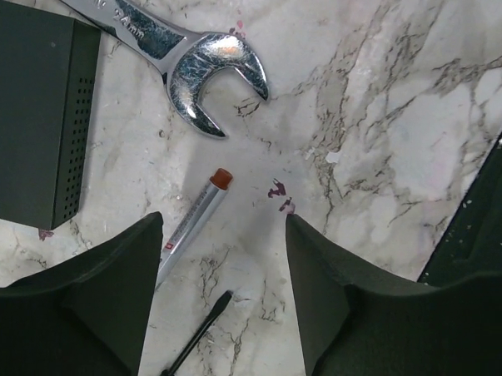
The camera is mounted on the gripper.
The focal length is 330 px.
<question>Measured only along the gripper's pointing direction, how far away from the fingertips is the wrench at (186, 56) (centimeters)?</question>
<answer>about 6.4 cm</answer>
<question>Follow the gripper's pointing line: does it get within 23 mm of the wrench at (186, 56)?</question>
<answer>no</answer>
